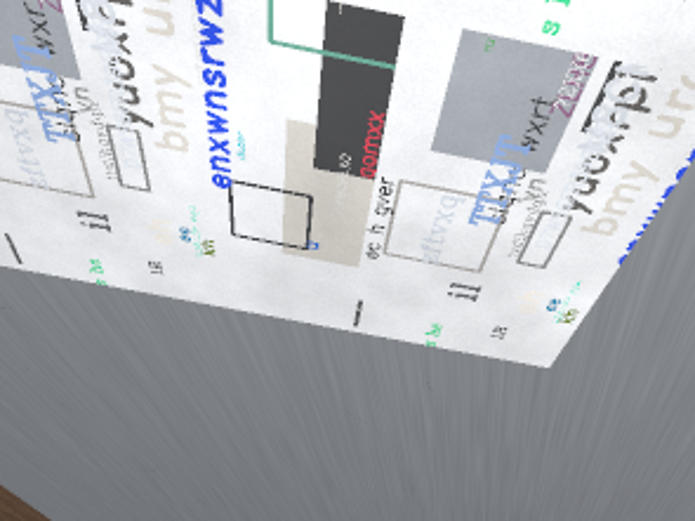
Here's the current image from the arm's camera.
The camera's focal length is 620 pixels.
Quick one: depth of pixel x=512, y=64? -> Maybe 0.152 meters.
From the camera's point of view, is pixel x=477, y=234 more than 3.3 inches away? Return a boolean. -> True
